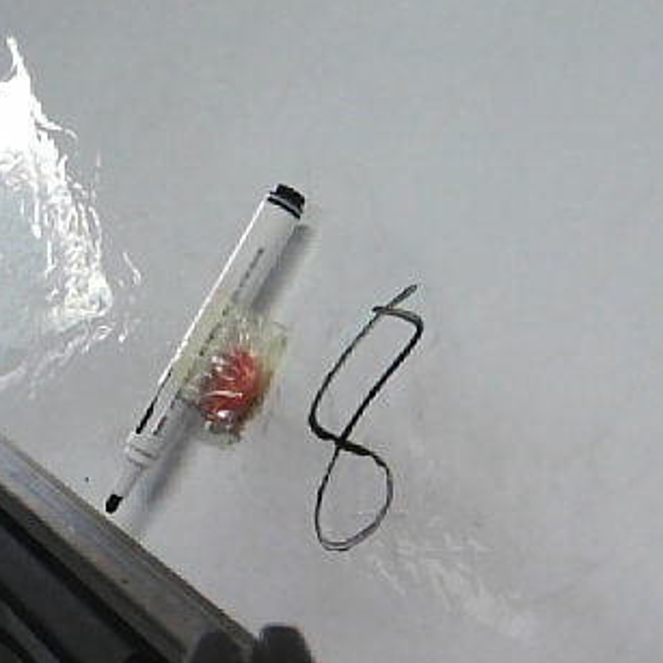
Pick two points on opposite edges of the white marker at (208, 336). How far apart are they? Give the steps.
Actual size ~ 14.6 cm
Edge pixels: (108, 510), (293, 190)
Size in the image = sqrt((293 - 108)**2 + (510 - 190)**2) = 370 px
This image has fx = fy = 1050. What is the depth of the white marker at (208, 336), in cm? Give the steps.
Distance from the camera = focal length * actual size / size in the image = 1050 * 14.6 / 370 = 41.4 cm
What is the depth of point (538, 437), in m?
0.309
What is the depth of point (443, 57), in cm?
38.4
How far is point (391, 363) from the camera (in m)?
0.355
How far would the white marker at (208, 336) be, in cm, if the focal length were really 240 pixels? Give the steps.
Distance from the camera = focal length * actual size / size in the image = 240 * 14.6 / 370 = 9.5 cm
